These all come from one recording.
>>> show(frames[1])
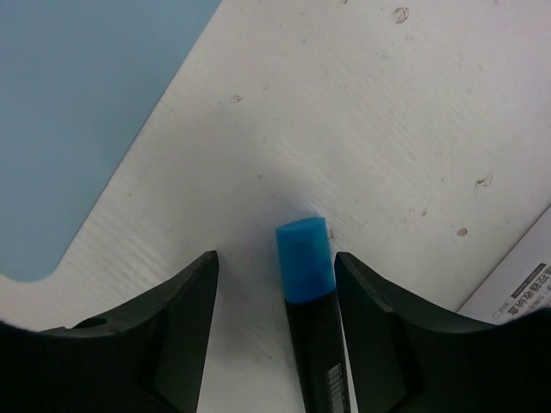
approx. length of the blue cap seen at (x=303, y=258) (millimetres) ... 34
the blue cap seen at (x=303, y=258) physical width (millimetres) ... 22
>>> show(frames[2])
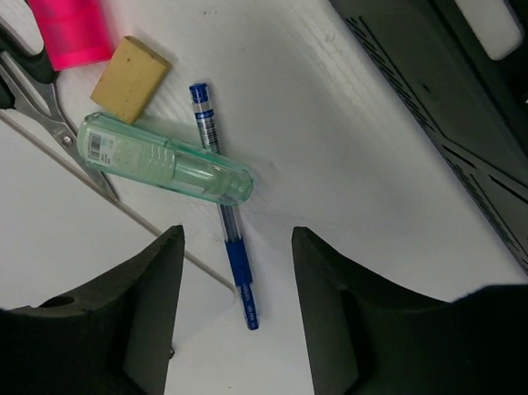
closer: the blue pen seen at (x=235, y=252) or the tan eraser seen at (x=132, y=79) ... tan eraser
